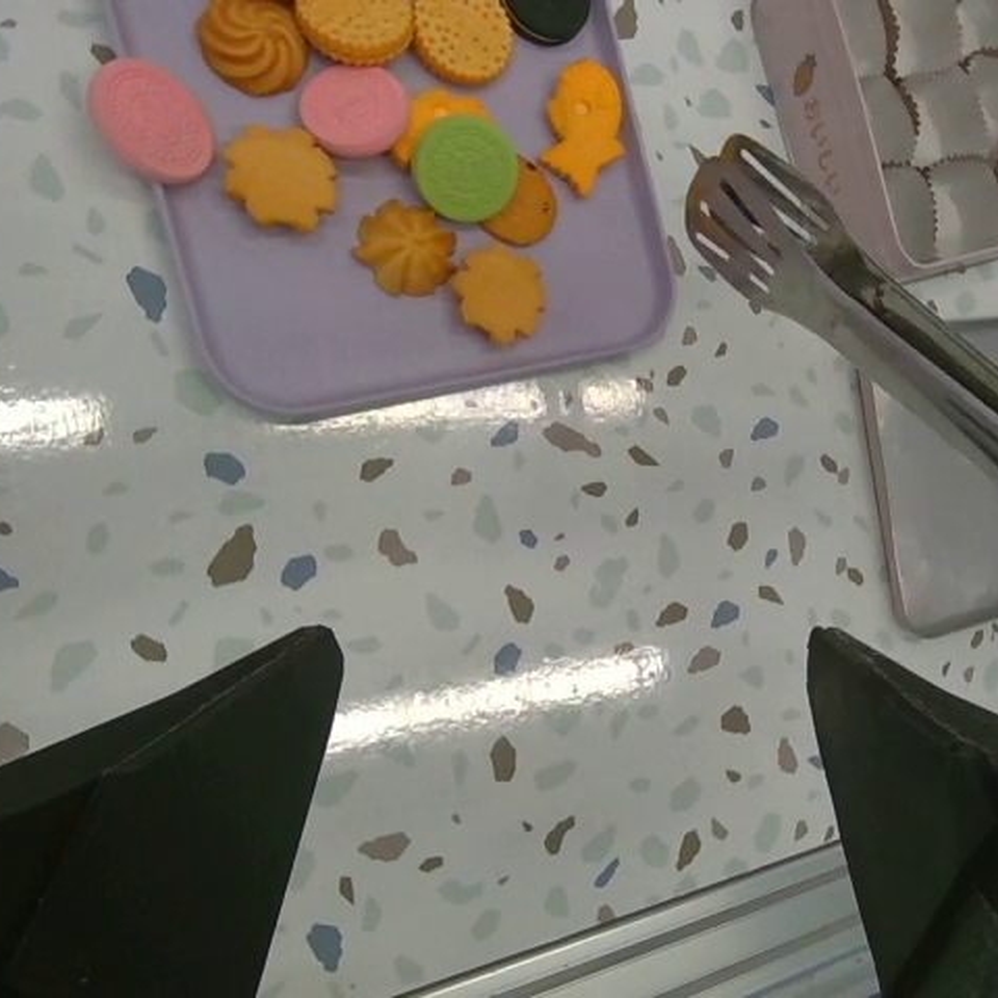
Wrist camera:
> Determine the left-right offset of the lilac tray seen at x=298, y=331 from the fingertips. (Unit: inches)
left: 4.8 inches
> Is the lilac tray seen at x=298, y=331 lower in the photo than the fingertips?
no
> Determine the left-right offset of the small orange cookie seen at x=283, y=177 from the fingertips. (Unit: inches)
left: 4.8 inches
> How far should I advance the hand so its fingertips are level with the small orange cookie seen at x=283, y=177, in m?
0.234 metres
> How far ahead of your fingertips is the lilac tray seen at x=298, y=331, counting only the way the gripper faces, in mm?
199 millimetres
